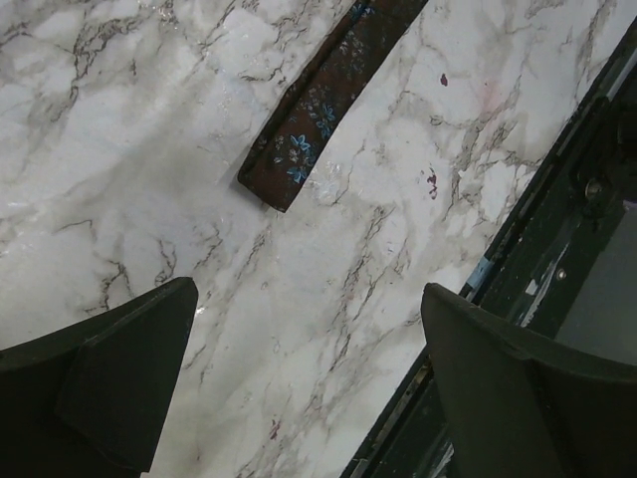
(1) Measure point <119, 115> to point <123, 164>, straight line.
(A) 0.5 inches (B) 1.0 inches (C) 2.2 inches
Solution: B
(2) Tell me whether point <398, 348> is closer to the camera than point <123, 164>.
(A) Yes (B) No
Solution: B
(3) From where the camera stands, is point <390, 301> or point <119, 115> closer?
(A) point <119, 115> (B) point <390, 301>
Solution: A
(4) Depth difference? point <568, 288> vs. point <316, 56>.
(A) 6.7 inches (B) 3.2 inches (C) 13.8 inches (D) 1.6 inches
Solution: A
(5) Measure how far point <568, 288> and point <316, 56> are from each other.
(A) 14.3 inches (B) 8.7 inches
Solution: A
(6) Say the depth of point <259, 15>.
(A) 9.2 inches (B) 16.8 inches
Solution: A
